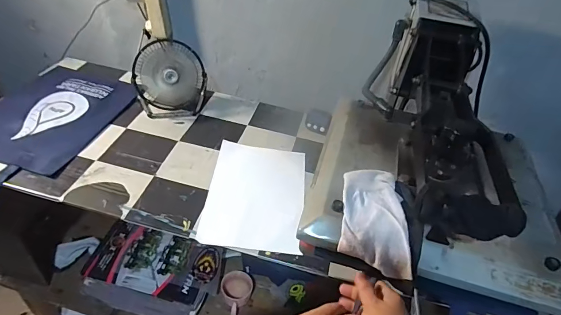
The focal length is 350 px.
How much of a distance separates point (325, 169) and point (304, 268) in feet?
0.71

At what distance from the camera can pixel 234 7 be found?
101.5cm

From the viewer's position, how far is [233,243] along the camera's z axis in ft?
2.29

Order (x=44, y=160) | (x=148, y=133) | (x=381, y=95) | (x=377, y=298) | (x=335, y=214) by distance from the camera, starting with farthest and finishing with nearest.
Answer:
(x=381, y=95), (x=148, y=133), (x=44, y=160), (x=335, y=214), (x=377, y=298)

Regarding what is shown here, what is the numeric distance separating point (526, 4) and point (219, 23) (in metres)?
0.80

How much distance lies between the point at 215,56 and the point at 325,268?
75.6 cm

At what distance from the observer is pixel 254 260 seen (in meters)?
1.13

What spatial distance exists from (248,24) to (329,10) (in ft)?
0.80

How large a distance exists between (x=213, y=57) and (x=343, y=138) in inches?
25.30

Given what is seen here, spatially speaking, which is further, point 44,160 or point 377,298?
point 44,160

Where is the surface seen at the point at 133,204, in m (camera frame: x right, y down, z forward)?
(-0.310, 0.100, 0.745)

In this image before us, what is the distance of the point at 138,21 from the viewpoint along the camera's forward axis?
3.647ft

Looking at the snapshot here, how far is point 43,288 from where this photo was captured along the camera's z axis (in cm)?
106.6

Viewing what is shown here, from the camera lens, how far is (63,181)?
766 mm

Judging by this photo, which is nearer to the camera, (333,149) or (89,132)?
(333,149)

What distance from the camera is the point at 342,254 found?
1.619 feet

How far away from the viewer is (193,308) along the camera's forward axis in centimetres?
98.3

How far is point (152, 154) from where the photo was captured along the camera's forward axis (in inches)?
33.71

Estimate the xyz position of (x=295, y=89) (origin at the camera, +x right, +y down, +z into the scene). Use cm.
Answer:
(4.5, -21.1, 109.7)

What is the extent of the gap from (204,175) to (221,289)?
424mm

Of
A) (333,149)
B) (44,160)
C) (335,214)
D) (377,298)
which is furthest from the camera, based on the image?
(44,160)

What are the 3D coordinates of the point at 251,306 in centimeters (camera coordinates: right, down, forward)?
(-8.9, 45.5, 108.4)

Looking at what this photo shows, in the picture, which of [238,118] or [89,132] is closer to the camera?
[89,132]
